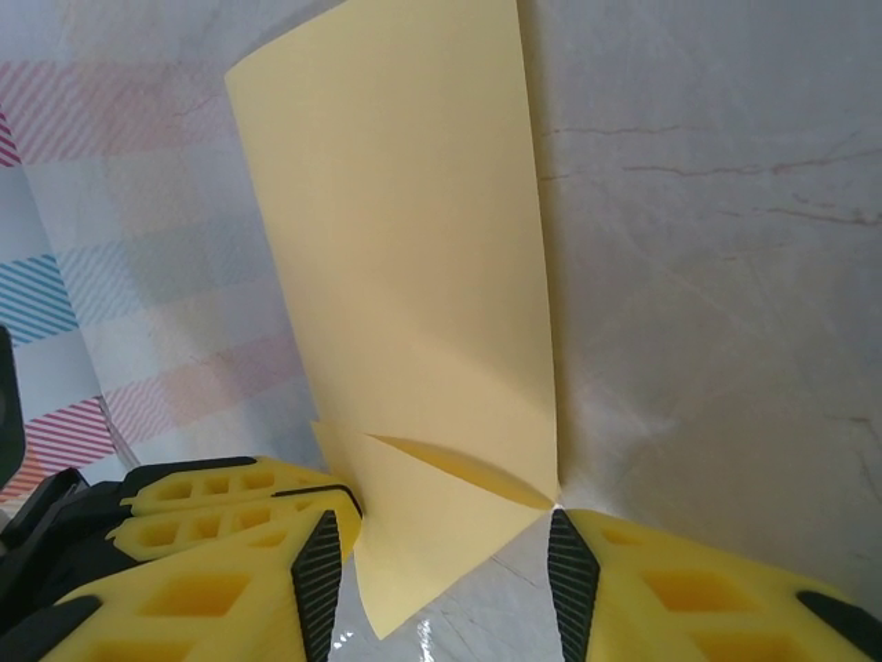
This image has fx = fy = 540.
[INFO] L/R of the curled sheet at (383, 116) w.r.t. gripper: left
[INFO] tool-frame up/down offset to the curled sheet (cm; count up as positive): +6
